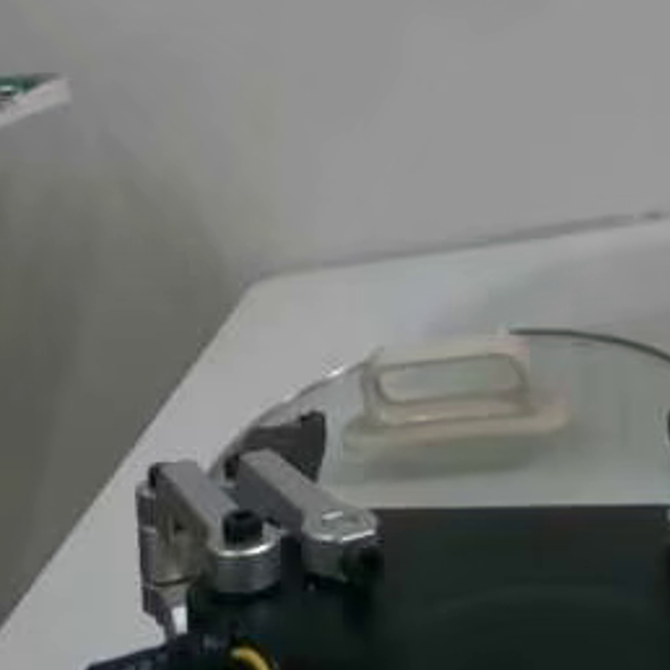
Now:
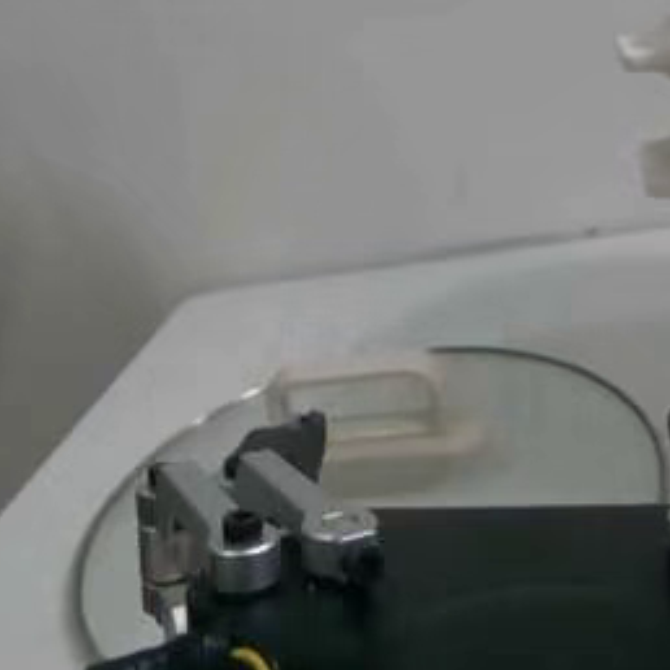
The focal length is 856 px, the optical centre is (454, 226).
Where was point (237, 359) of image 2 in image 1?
[317, 340]
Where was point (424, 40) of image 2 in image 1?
[490, 25]
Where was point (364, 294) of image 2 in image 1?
[433, 276]
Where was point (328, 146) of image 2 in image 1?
[395, 132]
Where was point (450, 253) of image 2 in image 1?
[515, 235]
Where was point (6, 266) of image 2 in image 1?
[85, 250]
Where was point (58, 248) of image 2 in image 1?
[135, 232]
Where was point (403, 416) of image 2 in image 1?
[490, 396]
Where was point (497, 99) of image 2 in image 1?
[562, 83]
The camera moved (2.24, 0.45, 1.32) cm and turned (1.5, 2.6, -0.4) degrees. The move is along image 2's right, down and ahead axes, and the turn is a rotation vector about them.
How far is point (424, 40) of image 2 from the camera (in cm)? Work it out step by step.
Match in image 1: (490, 25)
Lens distortion: small
With the camera's turn undone = (490, 25) rotated by (-1.5, -2.6, 0.4) degrees = (452, 49)
Disparity in x = 452 - 424 = 28 px
Pixels from centre = 452 - 454 = -2 px
Depth = (focal length * move right - pixels from centre * move ahead) / disparity = (856 * 2.24 - (-2) * 1.32) / 28 = (1917.44 - (-2.64)) / 28 = 1920.08 / 28 = 68.6 cm
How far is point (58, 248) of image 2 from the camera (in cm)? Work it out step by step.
Match in image 1: (135, 232)
Lens distortion: small
With the camera's turn undone = (135, 232) rotated by (-1.5, -2.6, 0.4) degrees = (90, 252)
Disparity in x = 90 - 58 = 32 px
Pixels from centre = 90 - 454 = -364 px
Depth = (focal length * move right - pixels from centre * move ahead) / disparity = (856 * 2.24 - (-364) * 1.32) / 32 = (1917.44 - (-480.48)) / 32 = 2397.92 / 32 = 74.9 cm
